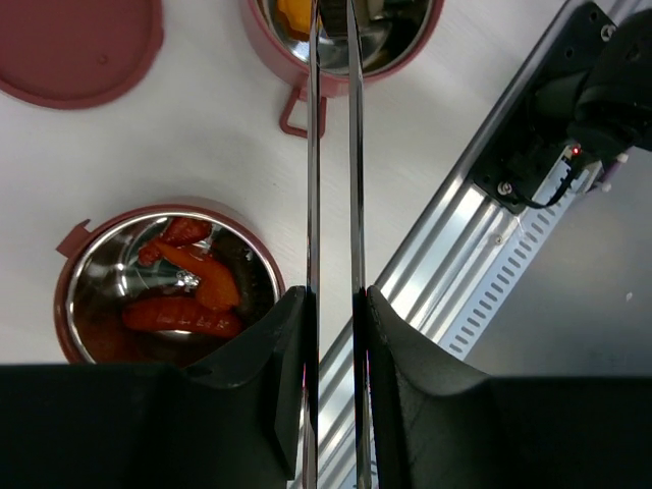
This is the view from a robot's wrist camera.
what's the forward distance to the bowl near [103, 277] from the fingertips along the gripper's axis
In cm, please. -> 9.0
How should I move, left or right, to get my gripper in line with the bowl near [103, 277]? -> left
